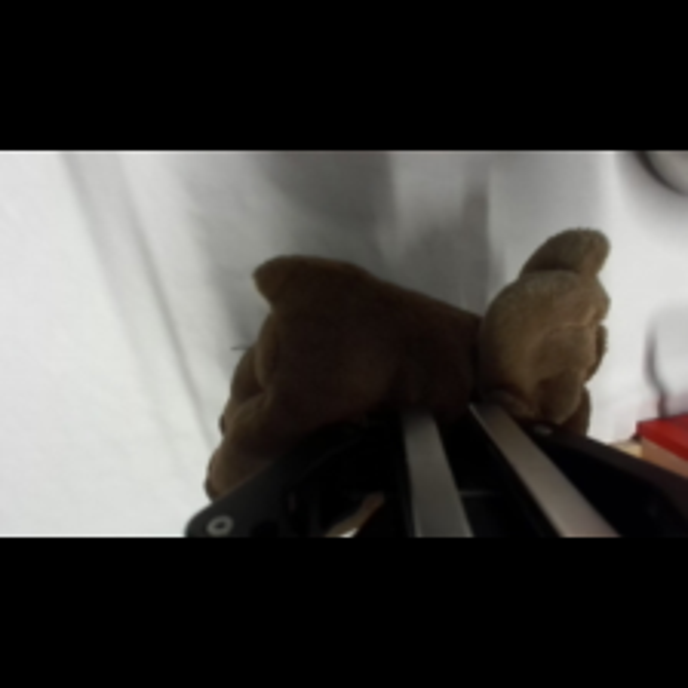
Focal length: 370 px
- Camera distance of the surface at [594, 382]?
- 25.3 cm
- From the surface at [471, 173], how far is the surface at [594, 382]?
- 16.3 cm
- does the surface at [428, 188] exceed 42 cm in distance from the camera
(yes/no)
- No
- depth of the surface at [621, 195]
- 21.9 cm
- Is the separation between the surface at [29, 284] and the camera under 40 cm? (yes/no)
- Yes
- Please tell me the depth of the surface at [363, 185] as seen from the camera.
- 20.9 cm
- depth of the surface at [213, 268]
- 21.6 cm
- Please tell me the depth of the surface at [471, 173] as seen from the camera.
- 21.1 cm
